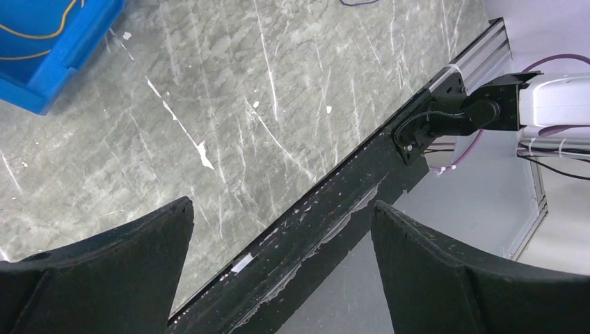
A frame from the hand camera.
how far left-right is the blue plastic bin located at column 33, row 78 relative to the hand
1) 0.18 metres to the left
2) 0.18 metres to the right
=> 1) 0.18 metres to the left
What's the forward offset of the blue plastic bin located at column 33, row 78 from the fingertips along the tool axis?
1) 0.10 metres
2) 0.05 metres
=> 1) 0.10 metres
